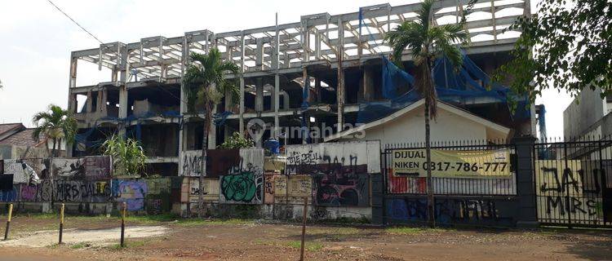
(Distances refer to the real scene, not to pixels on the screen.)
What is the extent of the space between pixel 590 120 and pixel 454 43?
763 inches

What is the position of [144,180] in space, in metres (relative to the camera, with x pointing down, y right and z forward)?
(2.41, -7.73, 24.19)

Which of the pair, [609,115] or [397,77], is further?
[397,77]

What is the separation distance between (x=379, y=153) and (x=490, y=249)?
7.08 metres

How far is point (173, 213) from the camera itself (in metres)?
23.2

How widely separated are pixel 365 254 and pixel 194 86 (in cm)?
1673

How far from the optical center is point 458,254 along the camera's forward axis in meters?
10.8

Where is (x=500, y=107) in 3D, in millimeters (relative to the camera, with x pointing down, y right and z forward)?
(-1344, 11249, 29141)

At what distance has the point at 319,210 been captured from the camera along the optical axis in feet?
62.6

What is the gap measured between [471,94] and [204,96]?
42.7ft

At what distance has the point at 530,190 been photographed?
15086 millimetres

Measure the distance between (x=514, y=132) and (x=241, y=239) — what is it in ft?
52.6

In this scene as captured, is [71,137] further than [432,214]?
Yes

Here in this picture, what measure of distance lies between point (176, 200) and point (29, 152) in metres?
20.1

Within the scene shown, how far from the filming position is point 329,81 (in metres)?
37.6

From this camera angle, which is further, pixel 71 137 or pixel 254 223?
pixel 71 137

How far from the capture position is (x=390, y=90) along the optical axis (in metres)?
27.0

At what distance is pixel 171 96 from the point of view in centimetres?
4322

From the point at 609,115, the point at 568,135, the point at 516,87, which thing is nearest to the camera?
the point at 516,87

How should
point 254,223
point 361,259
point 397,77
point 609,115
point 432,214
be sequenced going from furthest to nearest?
point 397,77, point 609,115, point 254,223, point 432,214, point 361,259

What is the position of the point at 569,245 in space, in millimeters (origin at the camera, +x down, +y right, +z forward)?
(2714, 6186, 11852)

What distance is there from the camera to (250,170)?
69.4ft

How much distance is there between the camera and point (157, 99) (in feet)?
147
